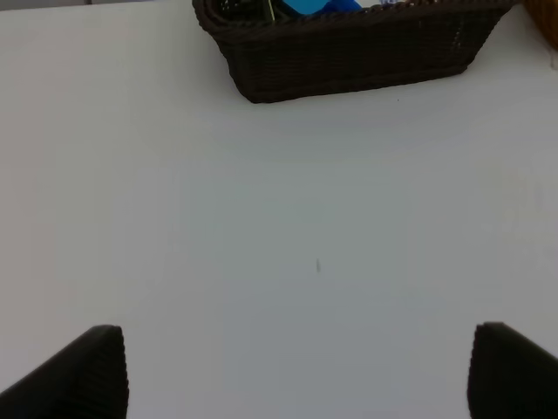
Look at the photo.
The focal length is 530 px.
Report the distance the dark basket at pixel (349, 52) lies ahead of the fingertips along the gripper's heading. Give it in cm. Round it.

~40 cm

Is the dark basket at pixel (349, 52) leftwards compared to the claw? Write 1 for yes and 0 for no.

0

